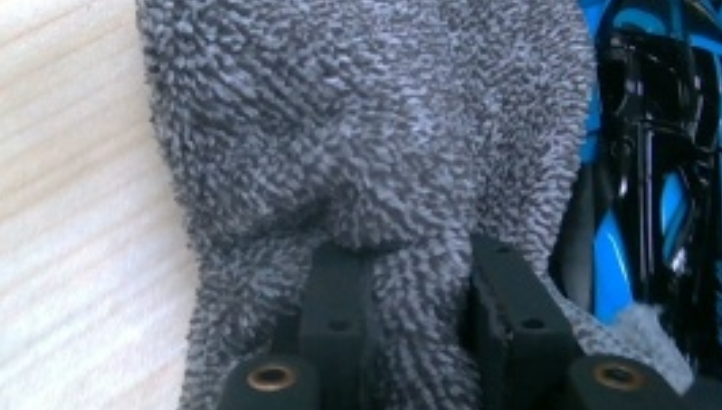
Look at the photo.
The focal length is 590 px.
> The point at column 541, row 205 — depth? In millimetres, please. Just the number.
101
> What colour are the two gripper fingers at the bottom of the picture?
The gripper fingers are black.
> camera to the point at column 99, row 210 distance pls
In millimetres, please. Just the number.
126
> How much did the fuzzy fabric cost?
Can't tell from a photo.
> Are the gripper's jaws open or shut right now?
They are at least partly open, with fabric visible in the gap between them.
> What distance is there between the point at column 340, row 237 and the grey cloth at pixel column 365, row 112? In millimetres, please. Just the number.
20
